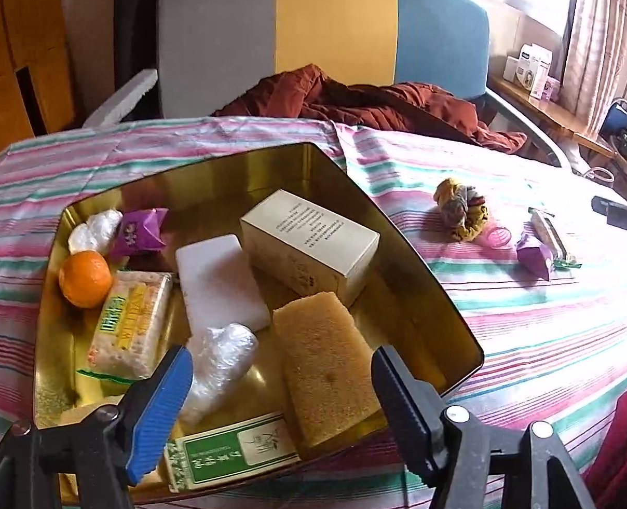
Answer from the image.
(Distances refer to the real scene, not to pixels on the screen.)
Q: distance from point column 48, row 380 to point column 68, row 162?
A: 41.0 centimetres
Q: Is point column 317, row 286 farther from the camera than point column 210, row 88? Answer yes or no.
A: No
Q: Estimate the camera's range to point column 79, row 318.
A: 21.8 centimetres
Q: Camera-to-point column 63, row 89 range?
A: 84.1 centimetres
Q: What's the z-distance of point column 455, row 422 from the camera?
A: 7.1 centimetres
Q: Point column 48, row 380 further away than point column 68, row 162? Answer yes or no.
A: No
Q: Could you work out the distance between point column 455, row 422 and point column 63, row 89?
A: 144.8 centimetres
